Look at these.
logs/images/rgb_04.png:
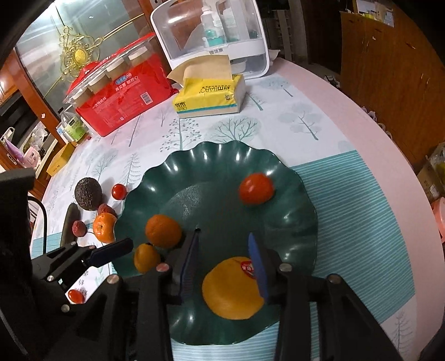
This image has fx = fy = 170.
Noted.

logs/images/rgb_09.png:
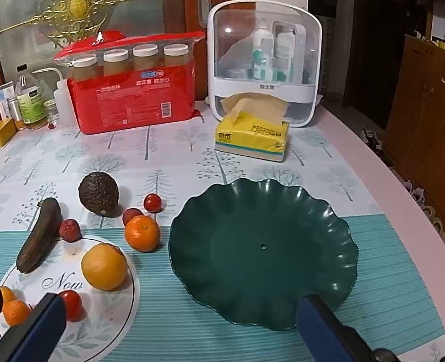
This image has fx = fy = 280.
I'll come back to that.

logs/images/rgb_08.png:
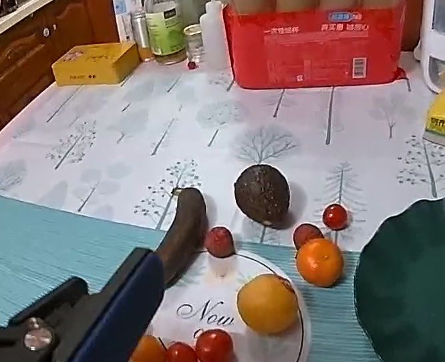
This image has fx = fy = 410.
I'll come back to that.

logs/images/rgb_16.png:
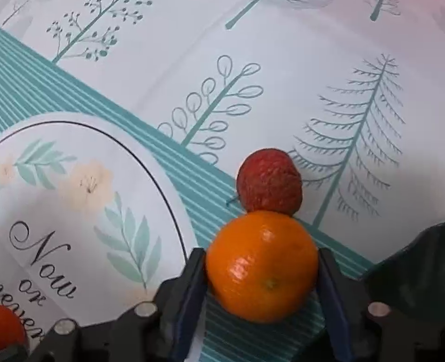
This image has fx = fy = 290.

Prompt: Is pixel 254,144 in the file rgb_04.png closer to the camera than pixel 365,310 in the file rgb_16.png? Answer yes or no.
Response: No.

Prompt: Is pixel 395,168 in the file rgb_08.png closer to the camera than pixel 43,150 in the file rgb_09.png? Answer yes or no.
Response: Yes.

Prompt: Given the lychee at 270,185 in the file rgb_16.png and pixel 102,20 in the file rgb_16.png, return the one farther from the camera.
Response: Pixel 102,20 in the file rgb_16.png.

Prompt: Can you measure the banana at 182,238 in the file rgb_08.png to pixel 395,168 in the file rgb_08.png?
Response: 0.275 m.

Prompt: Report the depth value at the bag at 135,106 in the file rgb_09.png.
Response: 0.600 m.

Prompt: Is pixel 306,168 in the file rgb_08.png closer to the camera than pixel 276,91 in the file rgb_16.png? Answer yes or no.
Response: No.

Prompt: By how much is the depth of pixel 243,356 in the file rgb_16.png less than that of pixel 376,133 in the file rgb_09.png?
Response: 2.195 m.

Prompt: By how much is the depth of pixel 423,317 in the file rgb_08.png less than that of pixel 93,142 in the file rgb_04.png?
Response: 0.138 m.

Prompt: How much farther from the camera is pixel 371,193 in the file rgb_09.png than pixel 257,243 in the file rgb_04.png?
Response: 0.364 m.

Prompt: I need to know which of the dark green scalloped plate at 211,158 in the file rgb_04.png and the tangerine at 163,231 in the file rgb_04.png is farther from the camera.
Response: The dark green scalloped plate.

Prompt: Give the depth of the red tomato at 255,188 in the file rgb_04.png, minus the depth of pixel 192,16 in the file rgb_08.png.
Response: -0.619 m.

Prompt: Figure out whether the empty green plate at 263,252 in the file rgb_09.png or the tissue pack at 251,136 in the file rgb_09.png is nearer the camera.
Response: The empty green plate.

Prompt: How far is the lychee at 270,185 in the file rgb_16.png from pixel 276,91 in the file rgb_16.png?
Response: 0.072 m.

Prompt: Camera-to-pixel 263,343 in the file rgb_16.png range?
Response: 0.120 m.

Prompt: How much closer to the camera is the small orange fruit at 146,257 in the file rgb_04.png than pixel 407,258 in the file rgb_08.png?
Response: 0.217 m.

